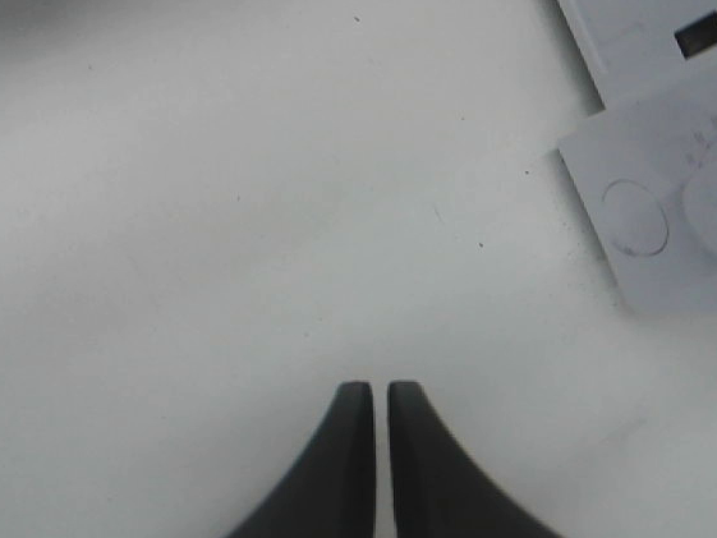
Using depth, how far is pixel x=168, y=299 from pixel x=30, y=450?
~3.0 in
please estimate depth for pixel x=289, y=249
~11.2 in
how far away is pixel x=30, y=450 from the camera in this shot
~9.9 in
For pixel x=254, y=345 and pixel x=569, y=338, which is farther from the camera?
pixel x=569, y=338
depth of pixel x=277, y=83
~11.2 in
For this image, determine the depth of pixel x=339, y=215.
~11.5 in
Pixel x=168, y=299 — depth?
~10.6 in
